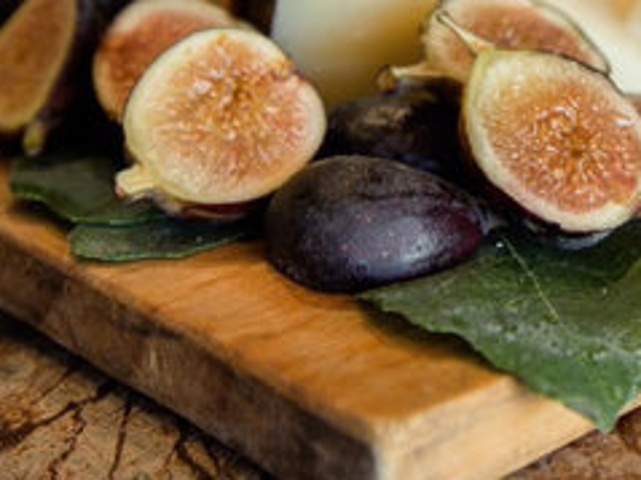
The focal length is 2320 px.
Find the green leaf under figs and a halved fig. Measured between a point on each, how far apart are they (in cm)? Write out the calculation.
Green leaf under figs: at (556, 312), depth ≈ 40.6 cm
Halved fig: at (497, 30), depth ≈ 46.5 cm
Difference in the image plane ≈ 5.2 cm
Depth difference = 46.5 - 40.6 = 5.9 cm
Total distance = √(difference in the image plane² + depth difference²) = √(5.2² + 5.9²) = 7.9 cm
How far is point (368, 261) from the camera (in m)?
0.41
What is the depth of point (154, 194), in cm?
42.9
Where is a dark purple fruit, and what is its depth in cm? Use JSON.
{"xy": [368, 223], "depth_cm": 41.0}
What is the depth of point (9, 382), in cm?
43.2
